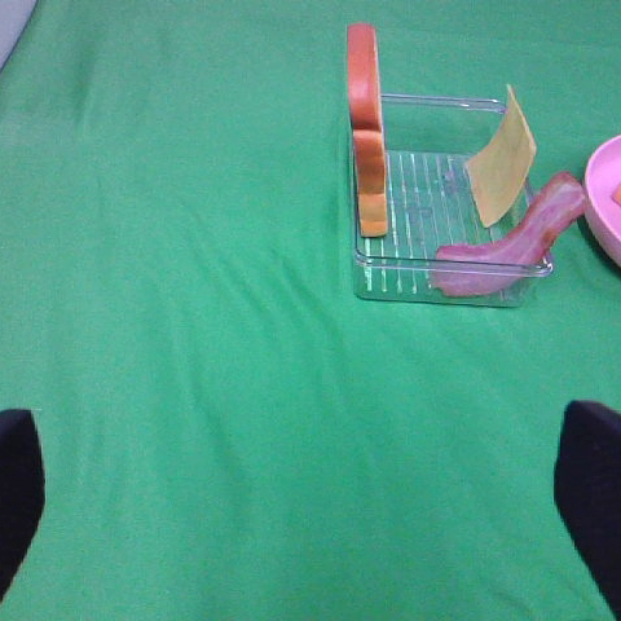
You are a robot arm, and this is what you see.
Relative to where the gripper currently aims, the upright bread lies 5.0 cm right and 1.6 cm up.
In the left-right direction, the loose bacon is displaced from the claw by 16.1 cm right.
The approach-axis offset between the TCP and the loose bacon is 35.2 cm.
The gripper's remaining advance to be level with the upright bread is 33.5 cm.
